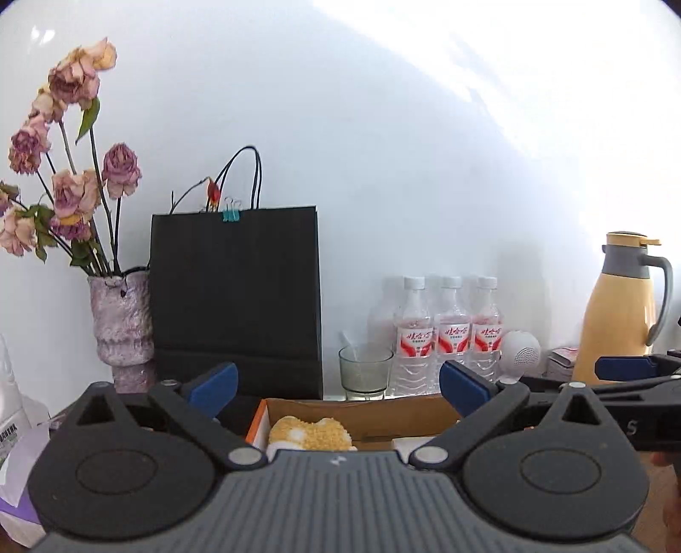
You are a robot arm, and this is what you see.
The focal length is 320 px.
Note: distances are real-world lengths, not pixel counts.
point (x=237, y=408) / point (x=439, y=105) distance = 24 inches
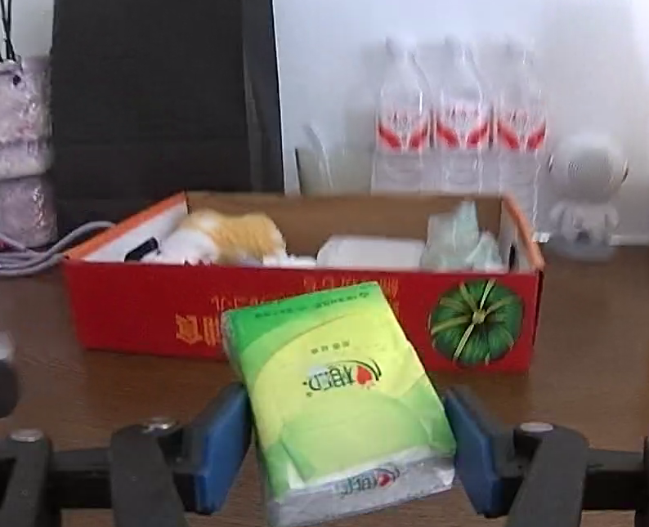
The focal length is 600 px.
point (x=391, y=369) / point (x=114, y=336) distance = 13 inches
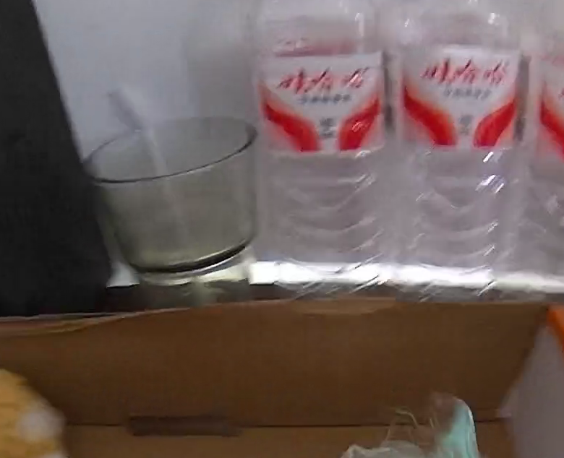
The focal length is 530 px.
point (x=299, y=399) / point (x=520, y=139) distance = 6 inches
